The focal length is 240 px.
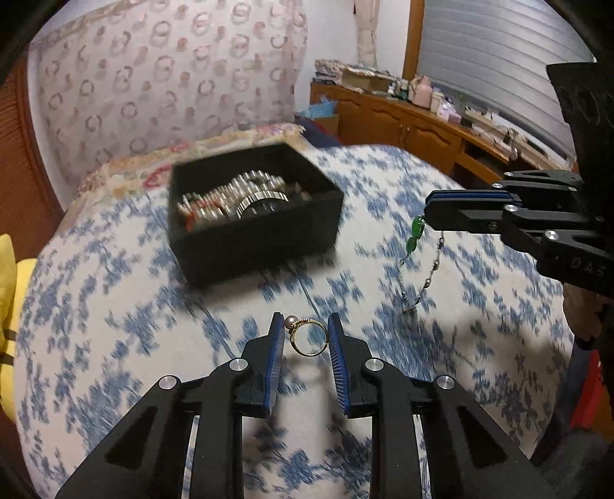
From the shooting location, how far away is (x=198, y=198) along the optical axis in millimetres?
231

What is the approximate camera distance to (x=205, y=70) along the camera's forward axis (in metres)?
1.26

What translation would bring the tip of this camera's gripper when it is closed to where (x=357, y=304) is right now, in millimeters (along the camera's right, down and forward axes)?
(38, -3, 41)

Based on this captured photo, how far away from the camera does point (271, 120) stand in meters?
1.87

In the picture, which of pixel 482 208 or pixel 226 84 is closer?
pixel 482 208

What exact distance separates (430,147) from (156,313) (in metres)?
1.47

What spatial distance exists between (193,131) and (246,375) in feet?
6.88

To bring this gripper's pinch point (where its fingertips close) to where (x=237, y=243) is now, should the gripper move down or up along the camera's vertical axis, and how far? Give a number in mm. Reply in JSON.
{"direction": "up", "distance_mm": 47}

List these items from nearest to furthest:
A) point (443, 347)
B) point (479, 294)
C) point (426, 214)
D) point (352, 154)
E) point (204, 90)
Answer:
1. point (426, 214)
2. point (443, 347)
3. point (479, 294)
4. point (352, 154)
5. point (204, 90)

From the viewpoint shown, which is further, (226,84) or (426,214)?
(226,84)

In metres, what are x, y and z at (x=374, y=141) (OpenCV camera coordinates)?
(0.482, -0.852, 1.484)

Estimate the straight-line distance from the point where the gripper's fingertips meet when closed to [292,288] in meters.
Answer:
0.05

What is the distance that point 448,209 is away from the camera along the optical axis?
4.21 inches

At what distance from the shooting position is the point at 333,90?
5.209 ft

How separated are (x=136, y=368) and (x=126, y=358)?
1.2 cm

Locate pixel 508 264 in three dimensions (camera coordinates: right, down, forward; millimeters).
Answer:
(248, 4, 212)

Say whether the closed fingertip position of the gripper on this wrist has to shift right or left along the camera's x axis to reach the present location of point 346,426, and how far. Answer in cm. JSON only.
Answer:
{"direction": "right", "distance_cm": 2.3}

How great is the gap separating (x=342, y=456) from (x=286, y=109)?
7.582ft

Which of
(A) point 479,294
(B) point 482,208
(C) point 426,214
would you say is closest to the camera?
(B) point 482,208

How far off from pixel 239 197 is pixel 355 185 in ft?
0.51

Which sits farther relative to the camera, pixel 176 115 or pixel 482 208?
pixel 176 115

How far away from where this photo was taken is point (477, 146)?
34.61 inches

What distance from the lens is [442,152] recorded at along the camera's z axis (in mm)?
1078

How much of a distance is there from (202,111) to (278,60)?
781 mm

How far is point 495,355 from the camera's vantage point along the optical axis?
5.43 inches

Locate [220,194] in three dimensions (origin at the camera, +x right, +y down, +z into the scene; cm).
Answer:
(-8.7, -6.7, 22.1)

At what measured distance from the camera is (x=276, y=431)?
4.26 inches
